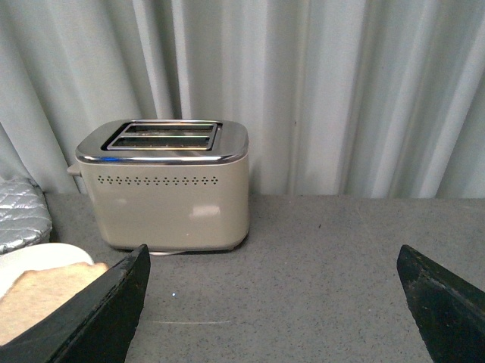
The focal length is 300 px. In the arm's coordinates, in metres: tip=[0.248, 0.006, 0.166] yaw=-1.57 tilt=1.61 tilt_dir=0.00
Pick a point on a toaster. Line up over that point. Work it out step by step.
Toaster: at (167, 181)
Spot straight below the gripper: below the picture
Error right in the picture ≈ -0.117 m
Error up in the picture ≈ 0.297 m
Picture right, in the arm's axes = (cos(yaw), sin(yaw)) = (cos(-1.57), sin(-1.57)) = (0.001, -1.000)
Picture up, in the arm's axes = (-sin(yaw), cos(yaw)) = (1.000, 0.001)
Move = error right · picture right + error up · picture up = -0.117 · (0.001, -1.000) + 0.297 · (1.000, 0.001) = (0.297, 0.117) m
Target = tip + move = (0.248, 0.006) + (0.297, 0.117) = (0.545, 0.123) m
Distance to move = √(0.297² + 0.117²) = 0.319 m
Lined up already (within 0.02 m)? 0.319 ≥ 0.02, so no
